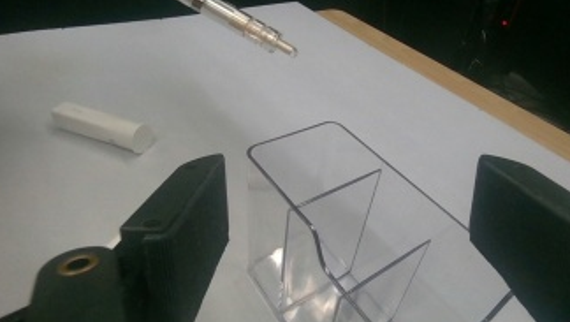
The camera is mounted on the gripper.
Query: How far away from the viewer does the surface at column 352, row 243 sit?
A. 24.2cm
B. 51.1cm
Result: A. 24.2cm
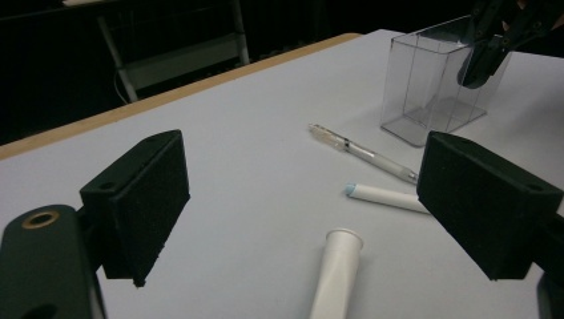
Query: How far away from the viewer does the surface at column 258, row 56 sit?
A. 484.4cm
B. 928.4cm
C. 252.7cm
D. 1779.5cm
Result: C. 252.7cm
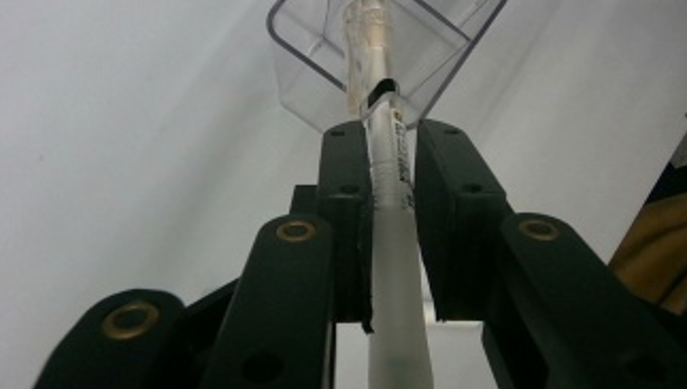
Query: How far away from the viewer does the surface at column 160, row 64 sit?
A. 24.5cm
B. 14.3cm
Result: A. 24.5cm
